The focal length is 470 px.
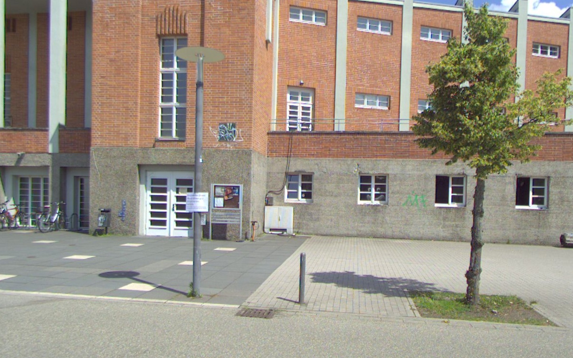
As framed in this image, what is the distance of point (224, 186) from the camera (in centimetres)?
1590

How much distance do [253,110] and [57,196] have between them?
370 inches

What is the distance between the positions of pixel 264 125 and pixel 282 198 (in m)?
2.99

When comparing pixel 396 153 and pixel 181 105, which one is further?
pixel 396 153

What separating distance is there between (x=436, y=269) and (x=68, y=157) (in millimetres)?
15628

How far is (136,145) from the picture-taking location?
55.4 ft

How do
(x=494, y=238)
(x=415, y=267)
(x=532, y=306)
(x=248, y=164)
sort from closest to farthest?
(x=532, y=306) < (x=415, y=267) < (x=248, y=164) < (x=494, y=238)

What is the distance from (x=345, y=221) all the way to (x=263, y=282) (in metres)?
10.4

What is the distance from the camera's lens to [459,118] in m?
7.53

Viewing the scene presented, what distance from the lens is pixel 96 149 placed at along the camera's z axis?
17.1m

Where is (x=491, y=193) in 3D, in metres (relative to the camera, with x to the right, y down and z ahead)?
(7.84, 0.56, 17.96)

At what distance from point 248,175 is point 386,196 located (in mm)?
5744

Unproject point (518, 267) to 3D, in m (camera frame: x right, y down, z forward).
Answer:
(5.64, 2.07, 11.33)

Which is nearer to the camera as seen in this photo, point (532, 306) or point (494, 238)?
point (532, 306)

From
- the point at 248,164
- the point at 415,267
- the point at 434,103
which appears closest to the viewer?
the point at 434,103

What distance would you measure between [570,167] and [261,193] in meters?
11.7

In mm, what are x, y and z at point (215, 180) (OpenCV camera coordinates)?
(-2496, 53, 16458)

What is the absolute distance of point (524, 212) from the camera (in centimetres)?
1780

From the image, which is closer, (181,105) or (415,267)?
(415,267)

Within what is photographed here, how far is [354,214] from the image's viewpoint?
61.1 ft

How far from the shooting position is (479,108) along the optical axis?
7.56 m

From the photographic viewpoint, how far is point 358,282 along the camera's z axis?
8918 mm

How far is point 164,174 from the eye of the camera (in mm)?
17074
